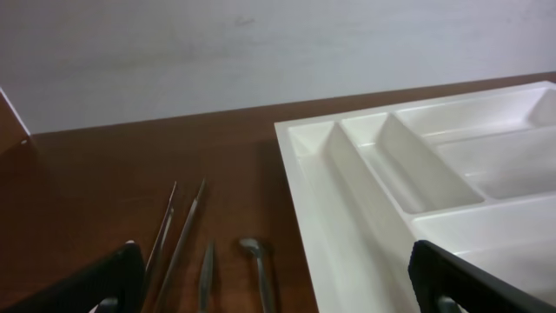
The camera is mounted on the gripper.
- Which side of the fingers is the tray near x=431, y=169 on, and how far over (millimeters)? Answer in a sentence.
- Measured sideways from the fingers, the position of the tray near x=431, y=169 is 180 millimeters right.
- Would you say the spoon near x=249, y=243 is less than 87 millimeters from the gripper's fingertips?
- no
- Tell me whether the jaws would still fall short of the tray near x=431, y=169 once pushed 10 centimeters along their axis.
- yes
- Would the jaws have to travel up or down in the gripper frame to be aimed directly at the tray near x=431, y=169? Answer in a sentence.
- In gripper coordinates, the vertical direction toward the tray near x=431, y=169 is down.
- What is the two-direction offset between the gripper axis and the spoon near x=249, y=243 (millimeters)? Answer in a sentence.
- To center the spoon near x=249, y=243 on the tool axis, the gripper moves 31 millimeters left and 144 millimeters down.
